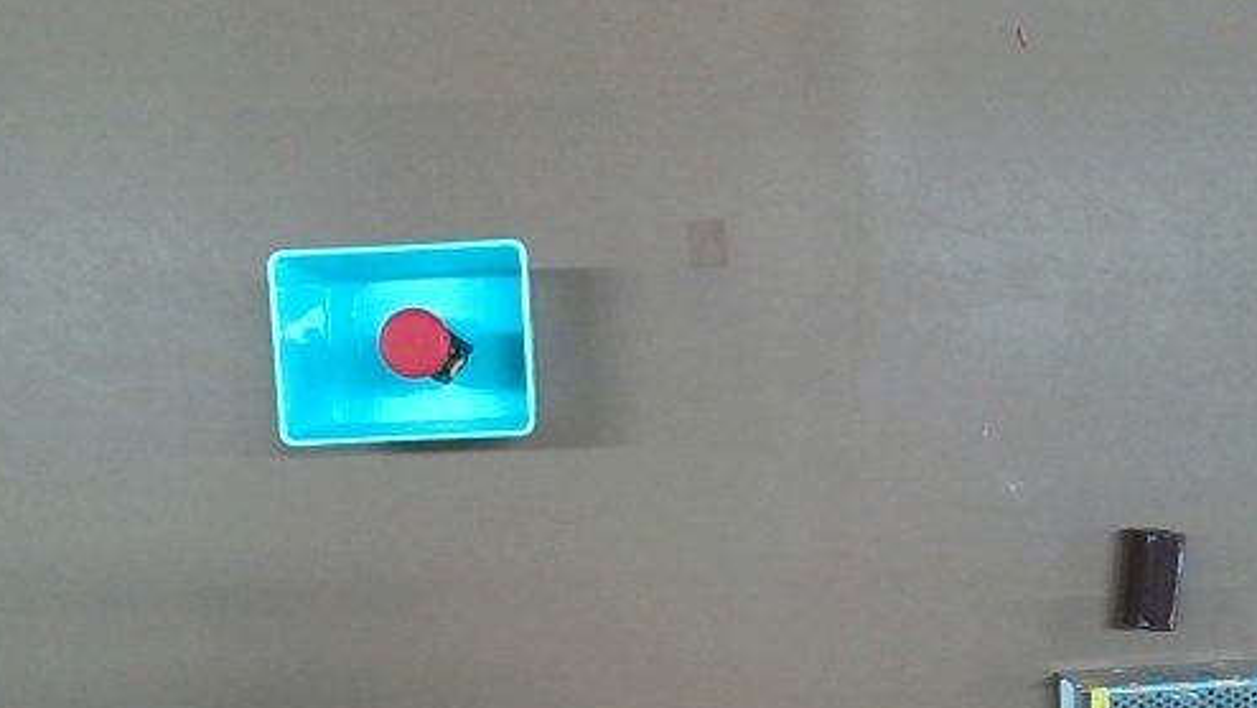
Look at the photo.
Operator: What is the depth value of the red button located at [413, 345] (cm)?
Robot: 54.2
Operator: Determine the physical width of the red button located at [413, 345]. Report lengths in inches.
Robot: 1.6
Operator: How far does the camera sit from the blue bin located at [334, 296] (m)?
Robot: 0.619
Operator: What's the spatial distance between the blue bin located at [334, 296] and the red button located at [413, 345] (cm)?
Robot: 11.1
